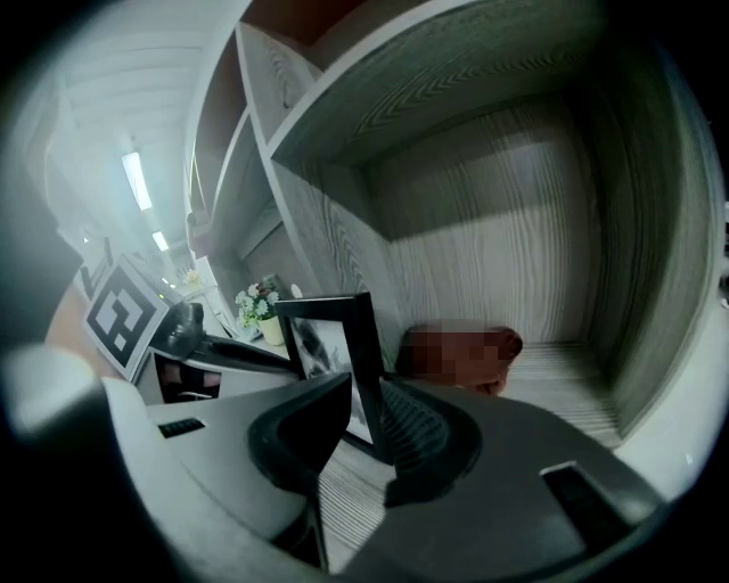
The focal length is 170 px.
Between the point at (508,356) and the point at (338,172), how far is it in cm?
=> About 26.8 centimeters, straight-line.
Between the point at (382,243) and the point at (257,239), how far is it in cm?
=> About 39.7 centimeters, straight-line.
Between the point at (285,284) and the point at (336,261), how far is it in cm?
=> About 36.7 centimeters, straight-line.
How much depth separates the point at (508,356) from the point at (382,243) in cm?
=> 8.0 centimeters behind.
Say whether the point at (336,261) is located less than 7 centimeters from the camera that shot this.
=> No
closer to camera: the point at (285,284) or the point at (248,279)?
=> The point at (285,284) sits closer.
